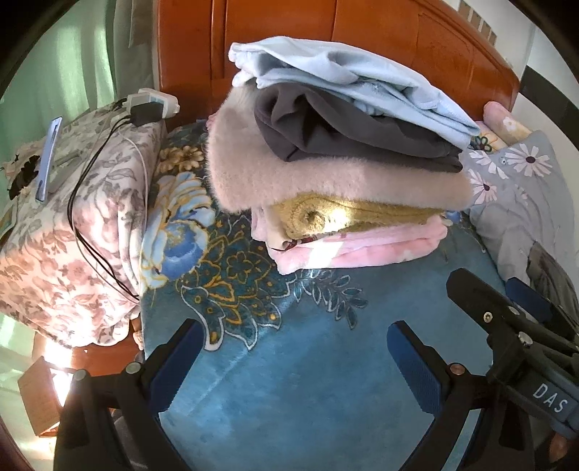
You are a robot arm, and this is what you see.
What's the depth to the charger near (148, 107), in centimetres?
around 33.3 centimetres
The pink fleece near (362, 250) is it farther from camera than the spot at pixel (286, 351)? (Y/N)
Y
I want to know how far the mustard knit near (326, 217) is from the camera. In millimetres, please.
around 203 millimetres
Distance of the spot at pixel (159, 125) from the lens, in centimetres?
around 37.2 centimetres
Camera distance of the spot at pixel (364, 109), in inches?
around 5.6 inches
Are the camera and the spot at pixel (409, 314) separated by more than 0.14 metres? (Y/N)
Y
